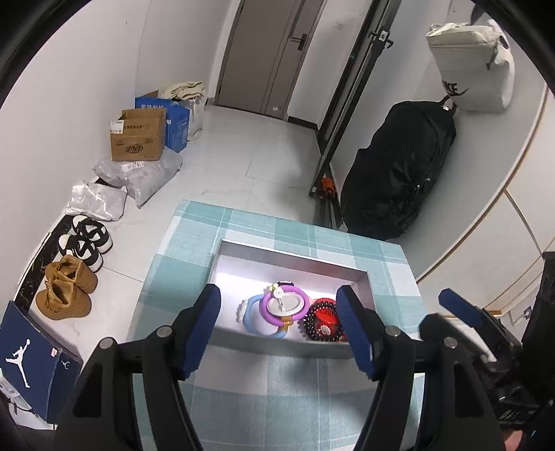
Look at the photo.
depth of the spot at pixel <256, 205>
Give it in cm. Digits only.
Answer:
103.7
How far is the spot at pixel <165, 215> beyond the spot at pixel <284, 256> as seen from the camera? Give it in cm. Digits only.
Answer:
59.8
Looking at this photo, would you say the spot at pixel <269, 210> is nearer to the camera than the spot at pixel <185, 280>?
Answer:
no
